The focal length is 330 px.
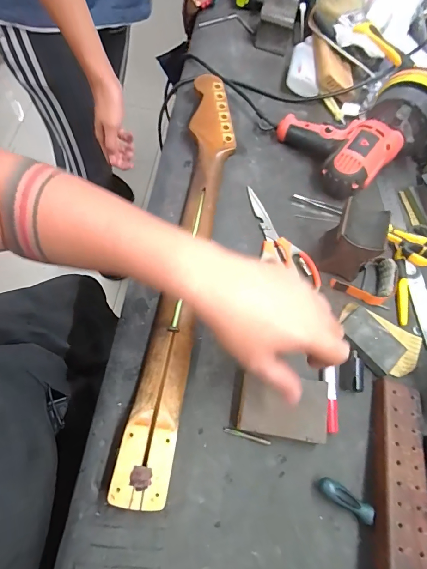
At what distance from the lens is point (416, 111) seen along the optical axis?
0.499 metres

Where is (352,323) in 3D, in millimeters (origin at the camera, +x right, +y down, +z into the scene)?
(185, 54, 422)

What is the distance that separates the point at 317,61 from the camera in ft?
2.033

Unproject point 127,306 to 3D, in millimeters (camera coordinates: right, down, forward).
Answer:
(-112, 32, 434)

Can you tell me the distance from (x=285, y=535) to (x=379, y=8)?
86.9cm

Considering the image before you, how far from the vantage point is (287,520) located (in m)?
0.339

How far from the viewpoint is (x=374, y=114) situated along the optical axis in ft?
1.746

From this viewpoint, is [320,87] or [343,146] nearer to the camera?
[343,146]

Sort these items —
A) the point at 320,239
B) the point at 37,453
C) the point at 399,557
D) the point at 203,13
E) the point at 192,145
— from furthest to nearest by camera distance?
the point at 203,13 > the point at 192,145 > the point at 320,239 > the point at 37,453 > the point at 399,557

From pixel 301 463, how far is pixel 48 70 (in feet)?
2.743

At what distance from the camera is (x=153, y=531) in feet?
1.061

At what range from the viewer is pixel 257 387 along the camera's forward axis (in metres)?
0.381

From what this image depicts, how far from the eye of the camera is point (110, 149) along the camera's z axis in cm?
59.2

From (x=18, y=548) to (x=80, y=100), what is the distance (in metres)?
0.781

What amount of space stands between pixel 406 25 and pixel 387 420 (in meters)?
0.720

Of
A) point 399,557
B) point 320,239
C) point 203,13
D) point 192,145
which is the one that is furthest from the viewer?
point 203,13

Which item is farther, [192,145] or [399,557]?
[192,145]

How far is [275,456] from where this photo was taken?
36.3cm

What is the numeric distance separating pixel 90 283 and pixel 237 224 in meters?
0.473

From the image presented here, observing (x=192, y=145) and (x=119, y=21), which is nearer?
(x=192, y=145)

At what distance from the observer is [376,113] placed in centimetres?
53.0

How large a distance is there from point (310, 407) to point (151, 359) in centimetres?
19.6

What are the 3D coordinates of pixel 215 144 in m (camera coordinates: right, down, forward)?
(0.004, -0.216, 0.526)
